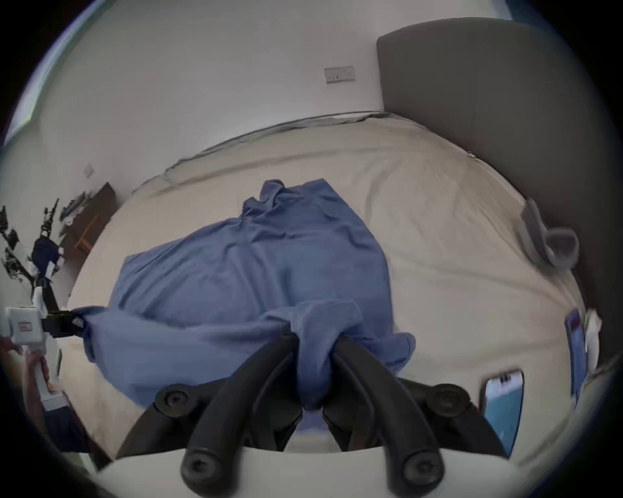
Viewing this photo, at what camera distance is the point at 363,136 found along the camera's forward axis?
1.712 ft

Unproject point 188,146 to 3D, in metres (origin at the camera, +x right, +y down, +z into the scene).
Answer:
(-0.819, -0.687, 0.923)

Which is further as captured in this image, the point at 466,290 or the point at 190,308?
the point at 190,308

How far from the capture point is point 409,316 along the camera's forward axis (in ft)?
0.590

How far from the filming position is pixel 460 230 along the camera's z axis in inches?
9.12

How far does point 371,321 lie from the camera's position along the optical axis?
18.4 centimetres

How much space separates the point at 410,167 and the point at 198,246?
0.485 m

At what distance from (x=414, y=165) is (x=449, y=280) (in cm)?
30.2

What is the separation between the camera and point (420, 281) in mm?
202

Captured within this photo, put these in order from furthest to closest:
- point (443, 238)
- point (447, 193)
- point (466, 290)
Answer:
point (447, 193), point (443, 238), point (466, 290)

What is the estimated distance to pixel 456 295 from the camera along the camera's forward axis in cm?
17.8

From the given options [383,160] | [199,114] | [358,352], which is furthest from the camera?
[199,114]

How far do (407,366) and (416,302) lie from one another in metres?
0.075

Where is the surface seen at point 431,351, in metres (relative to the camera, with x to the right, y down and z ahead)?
(0.127, 0.108, 0.150)

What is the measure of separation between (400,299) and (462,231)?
0.165 metres

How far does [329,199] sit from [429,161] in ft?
0.967

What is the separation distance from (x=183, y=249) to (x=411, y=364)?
0.419 meters

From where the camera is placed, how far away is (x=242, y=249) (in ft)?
0.934

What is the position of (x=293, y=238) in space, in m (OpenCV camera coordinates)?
(-0.028, -0.017, 0.282)

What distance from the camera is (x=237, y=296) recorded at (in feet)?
0.774

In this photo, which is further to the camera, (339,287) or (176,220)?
(176,220)

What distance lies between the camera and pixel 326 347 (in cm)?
8.0

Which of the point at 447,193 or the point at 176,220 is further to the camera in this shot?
the point at 176,220
